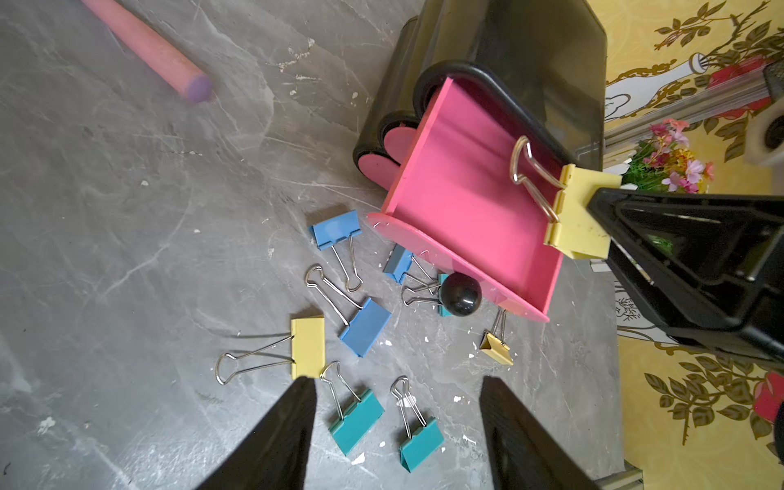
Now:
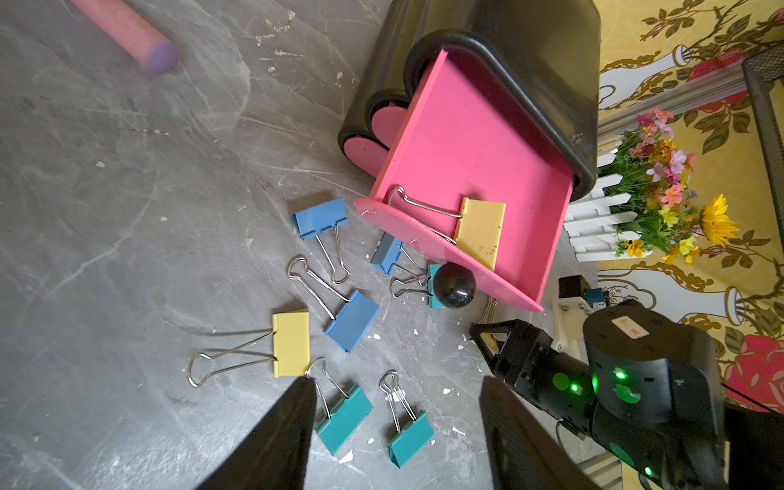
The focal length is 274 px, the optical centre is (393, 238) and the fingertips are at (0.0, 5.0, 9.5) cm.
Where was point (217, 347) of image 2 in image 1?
[241, 348]
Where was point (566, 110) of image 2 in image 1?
[572, 125]
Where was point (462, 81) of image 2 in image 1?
[467, 102]
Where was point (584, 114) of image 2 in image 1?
[589, 129]
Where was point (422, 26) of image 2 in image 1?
[430, 56]
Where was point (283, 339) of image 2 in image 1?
[300, 343]
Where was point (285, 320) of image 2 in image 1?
[302, 325]
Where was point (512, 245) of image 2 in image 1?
[518, 256]
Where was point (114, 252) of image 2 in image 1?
[154, 261]
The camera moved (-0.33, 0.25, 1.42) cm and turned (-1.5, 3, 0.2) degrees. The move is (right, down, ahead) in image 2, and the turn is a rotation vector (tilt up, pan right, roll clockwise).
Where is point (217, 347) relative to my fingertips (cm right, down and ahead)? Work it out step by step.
In image 1: (241, 348)
Lens distortion: small
With the camera's turn undone = (241, 348) rotated by (1.5, -3, -0.2) degrees = (224, 344)
Shift in x = 224 - 217 = 7 px, too small to triangulate
Estimated depth ≈ 22.0 cm
Right of the camera ≈ -14.2 cm
Down from the camera ≈ 8.2 cm
Offset = (right, down, depth) - fingertips = (-14.2, 8.2, 22.0) - (0.0, 5.0, 9.5) = (-14.2, 3.2, 12.5) cm
Between the fingers? no
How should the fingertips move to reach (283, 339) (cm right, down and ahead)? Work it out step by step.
In image 1: (300, 343)
Lens distortion: small
With the camera's turn undone = (300, 343) rotated by (1.5, -3, -0.2) degrees = (285, 337)
Shift in x = 285 - 283 = 2 px, too small to triangulate
Estimated depth ≈ 23.9 cm
Right of the camera ≈ -9.6 cm
Down from the camera ≈ 8.3 cm
Offset = (right, down, depth) - fingertips = (-9.6, 8.3, 23.9) - (0.0, 5.0, 9.5) = (-9.6, 3.3, 14.4) cm
Between the fingers? no
